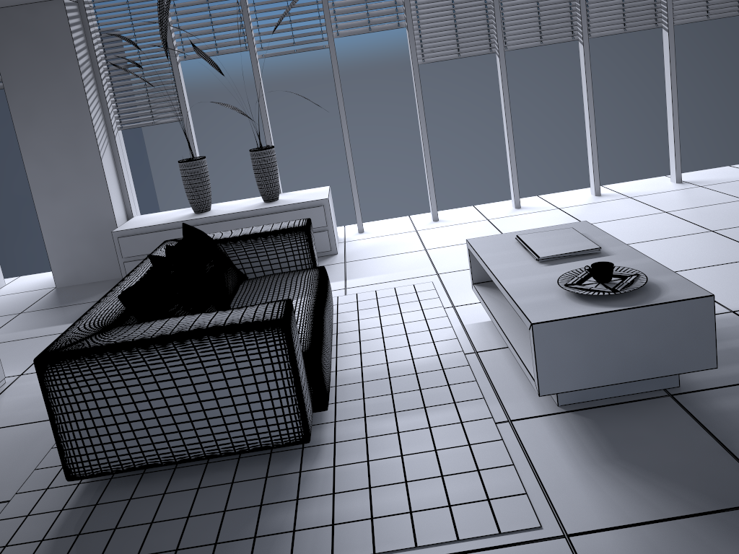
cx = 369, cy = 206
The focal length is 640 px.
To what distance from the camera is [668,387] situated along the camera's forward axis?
94.2 inches

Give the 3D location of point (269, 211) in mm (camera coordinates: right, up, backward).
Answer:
(-765, -42, -4870)

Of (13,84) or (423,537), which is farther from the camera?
(13,84)

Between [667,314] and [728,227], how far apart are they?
7.68 ft

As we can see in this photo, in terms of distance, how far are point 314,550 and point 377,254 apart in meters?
3.00

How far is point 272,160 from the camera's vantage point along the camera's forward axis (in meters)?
5.01

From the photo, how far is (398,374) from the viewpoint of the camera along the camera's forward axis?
2828 millimetres

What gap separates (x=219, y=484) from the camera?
87.6 inches

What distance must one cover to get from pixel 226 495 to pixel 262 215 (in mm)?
2865

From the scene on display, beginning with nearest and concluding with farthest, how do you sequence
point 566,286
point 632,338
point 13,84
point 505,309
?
1. point 632,338
2. point 566,286
3. point 505,309
4. point 13,84

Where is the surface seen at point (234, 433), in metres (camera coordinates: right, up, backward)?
(-0.48, -0.81, -2.25)

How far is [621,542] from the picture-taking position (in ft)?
5.59

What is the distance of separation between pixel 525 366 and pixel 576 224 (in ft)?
3.82

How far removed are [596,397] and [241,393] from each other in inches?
51.7

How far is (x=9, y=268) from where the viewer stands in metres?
11.8

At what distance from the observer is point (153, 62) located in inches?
208

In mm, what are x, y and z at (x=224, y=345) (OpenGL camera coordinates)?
(-499, -477, -2182)

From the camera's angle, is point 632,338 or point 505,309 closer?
point 632,338

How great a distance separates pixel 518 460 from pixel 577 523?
0.33 meters

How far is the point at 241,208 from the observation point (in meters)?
5.01

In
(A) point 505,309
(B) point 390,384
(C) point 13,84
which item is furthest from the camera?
(C) point 13,84

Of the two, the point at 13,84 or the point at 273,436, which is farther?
the point at 13,84

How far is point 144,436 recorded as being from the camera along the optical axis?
2238 millimetres
